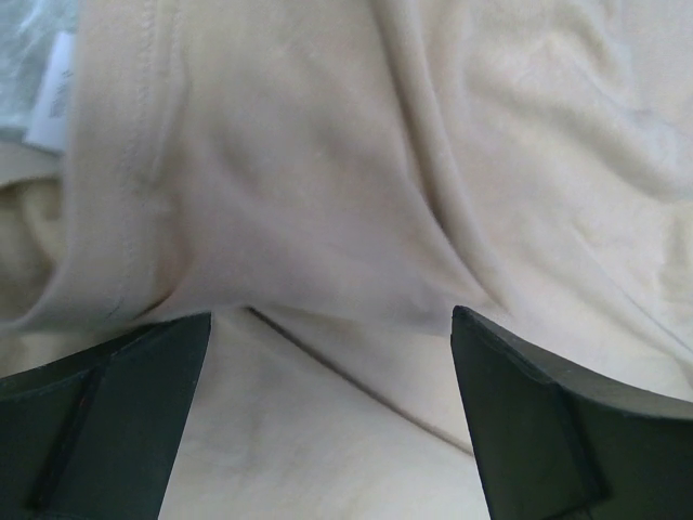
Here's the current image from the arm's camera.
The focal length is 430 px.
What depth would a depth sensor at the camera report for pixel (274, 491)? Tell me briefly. 0.203 m or so.
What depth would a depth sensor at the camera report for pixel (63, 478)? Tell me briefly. 0.075 m or so.
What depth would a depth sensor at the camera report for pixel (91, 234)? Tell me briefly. 0.124 m or so.
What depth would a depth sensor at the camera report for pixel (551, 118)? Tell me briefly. 0.182 m or so.
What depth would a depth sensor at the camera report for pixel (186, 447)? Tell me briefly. 0.175 m or so.
